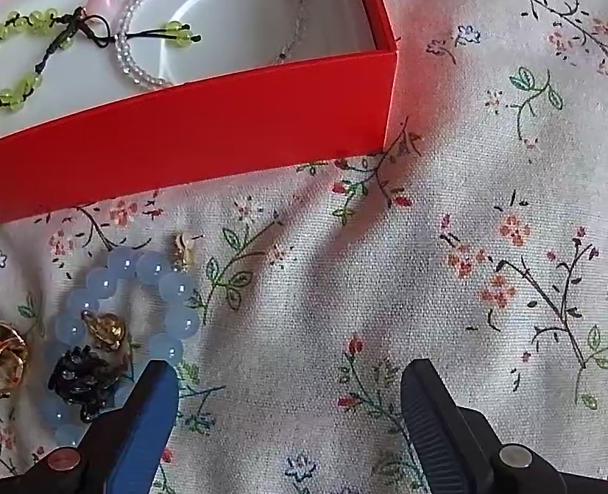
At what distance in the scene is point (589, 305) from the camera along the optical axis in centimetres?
13.1

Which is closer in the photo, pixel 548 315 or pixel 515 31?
pixel 548 315

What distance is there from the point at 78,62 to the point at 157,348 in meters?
0.105

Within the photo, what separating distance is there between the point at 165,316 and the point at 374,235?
76mm

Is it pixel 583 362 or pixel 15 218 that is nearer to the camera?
pixel 583 362

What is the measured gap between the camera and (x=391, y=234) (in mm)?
144

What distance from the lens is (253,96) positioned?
0.111m

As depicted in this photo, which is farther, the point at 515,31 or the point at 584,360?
the point at 515,31

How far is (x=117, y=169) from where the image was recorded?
0.139m

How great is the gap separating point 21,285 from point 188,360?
80 mm

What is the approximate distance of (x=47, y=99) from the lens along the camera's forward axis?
0.443 ft

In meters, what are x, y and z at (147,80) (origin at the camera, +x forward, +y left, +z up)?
(0.129, 0.049, 0.052)

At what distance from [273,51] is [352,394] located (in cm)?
11.0

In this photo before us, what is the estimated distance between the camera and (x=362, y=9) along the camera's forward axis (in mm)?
120

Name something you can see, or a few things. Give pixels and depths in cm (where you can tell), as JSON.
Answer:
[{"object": "red box", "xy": [160, 146], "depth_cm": 13.0}, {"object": "gold ring", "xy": [0, 349]}, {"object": "green bead bracelet", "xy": [0, 69]}, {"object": "black charm", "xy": [81, 375], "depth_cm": 13.7}, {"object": "blue bead bracelet", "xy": [129, 306]}, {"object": "floral cloth", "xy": [600, 124], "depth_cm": 14.2}]

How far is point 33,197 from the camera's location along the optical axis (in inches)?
5.80

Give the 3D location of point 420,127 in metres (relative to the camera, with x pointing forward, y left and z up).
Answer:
(0.150, -0.041, 0.041)

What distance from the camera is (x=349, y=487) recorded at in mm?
130
